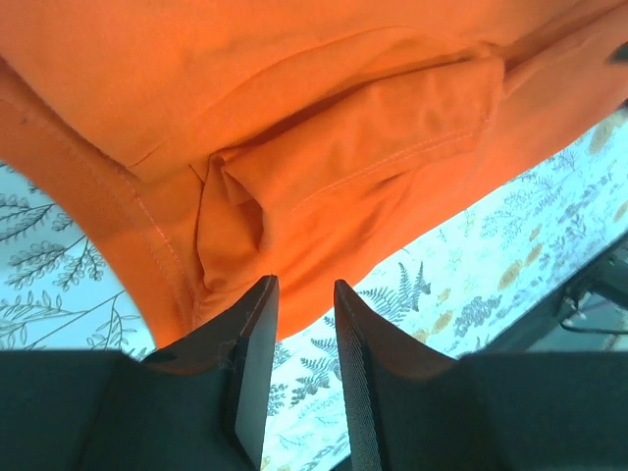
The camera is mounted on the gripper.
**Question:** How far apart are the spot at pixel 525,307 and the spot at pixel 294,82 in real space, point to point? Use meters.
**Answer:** Roughly 0.477 m in a straight line.

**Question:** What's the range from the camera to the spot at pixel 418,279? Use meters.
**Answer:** Its depth is about 0.322 m.

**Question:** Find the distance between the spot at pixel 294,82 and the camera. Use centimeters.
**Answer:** 16.2 cm from the camera.

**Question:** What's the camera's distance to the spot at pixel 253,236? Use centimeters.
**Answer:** 18.7 cm from the camera.

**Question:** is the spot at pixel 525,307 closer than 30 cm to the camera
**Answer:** No.

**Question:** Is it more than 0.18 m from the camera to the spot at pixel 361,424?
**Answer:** No.

